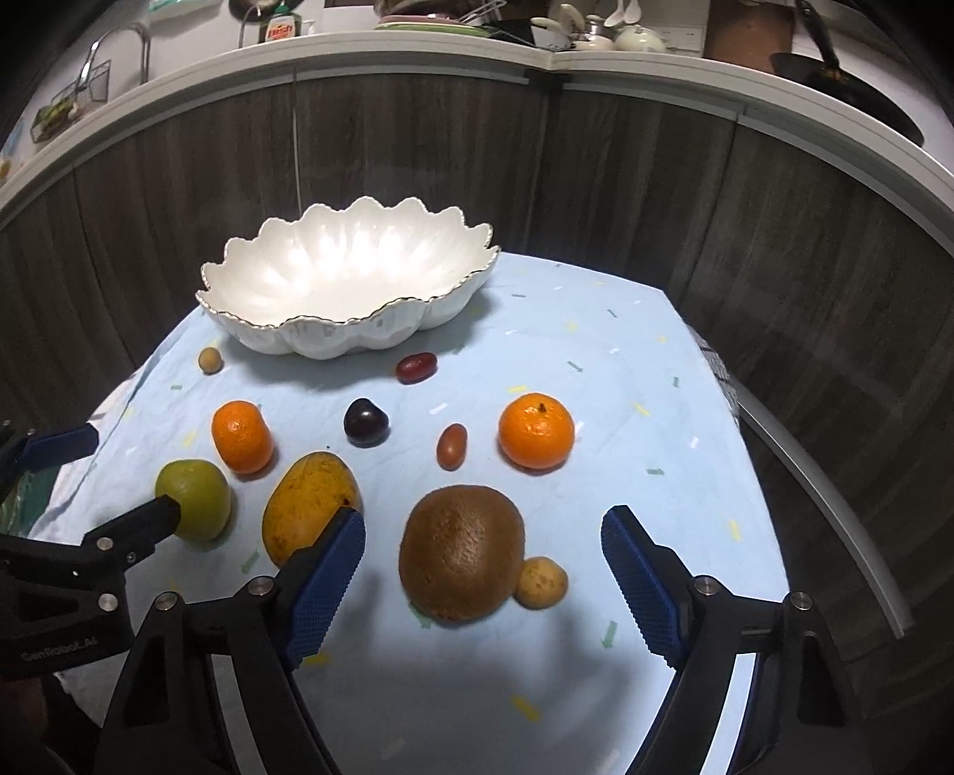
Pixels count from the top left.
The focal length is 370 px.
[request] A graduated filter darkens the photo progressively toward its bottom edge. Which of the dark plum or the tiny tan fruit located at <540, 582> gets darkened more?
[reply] The tiny tan fruit
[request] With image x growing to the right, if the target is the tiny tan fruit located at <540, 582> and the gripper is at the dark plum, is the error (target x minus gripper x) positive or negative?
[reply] Positive
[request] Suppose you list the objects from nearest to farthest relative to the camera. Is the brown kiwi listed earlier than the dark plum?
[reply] Yes
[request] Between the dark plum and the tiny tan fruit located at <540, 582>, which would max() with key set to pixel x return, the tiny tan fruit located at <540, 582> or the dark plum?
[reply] The tiny tan fruit
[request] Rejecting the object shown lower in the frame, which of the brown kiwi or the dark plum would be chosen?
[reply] The dark plum
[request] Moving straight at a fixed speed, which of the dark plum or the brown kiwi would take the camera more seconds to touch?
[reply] The dark plum
